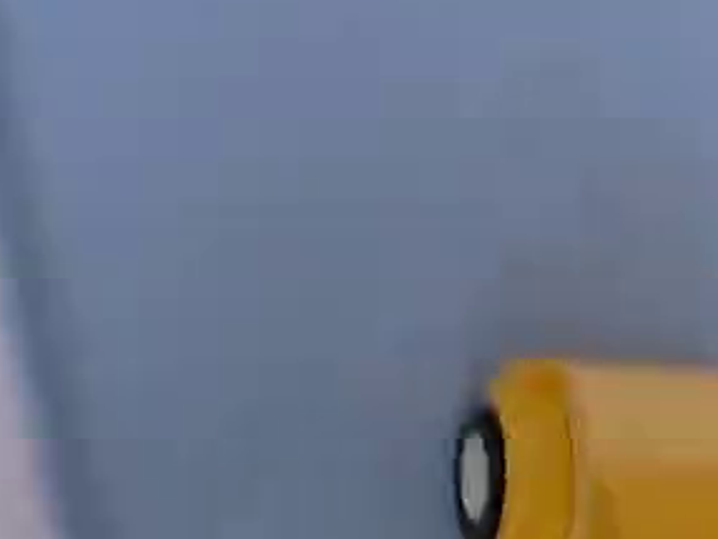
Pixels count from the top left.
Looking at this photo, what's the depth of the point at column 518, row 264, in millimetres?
about 209 mm
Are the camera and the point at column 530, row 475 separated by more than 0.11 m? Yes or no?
yes
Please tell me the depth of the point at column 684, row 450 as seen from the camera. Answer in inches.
about 6.5 in
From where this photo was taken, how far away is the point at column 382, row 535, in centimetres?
about 20.5 cm
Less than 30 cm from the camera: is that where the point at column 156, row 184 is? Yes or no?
yes
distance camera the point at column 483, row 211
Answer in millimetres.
about 208 mm
